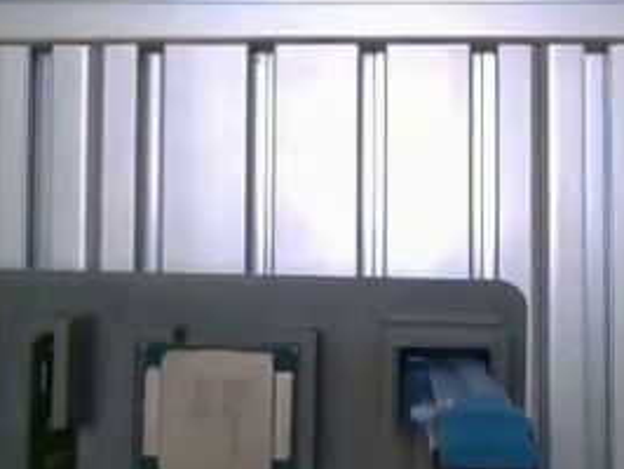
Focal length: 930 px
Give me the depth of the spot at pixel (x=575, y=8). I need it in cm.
About 31.9cm.

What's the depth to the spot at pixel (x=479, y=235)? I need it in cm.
About 31.9cm.

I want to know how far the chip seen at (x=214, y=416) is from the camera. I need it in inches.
About 12.0in.

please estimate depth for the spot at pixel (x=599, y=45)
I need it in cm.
About 31.8cm.

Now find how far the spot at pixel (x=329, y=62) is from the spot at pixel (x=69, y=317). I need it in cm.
About 12.3cm.

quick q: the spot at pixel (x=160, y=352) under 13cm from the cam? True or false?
False.

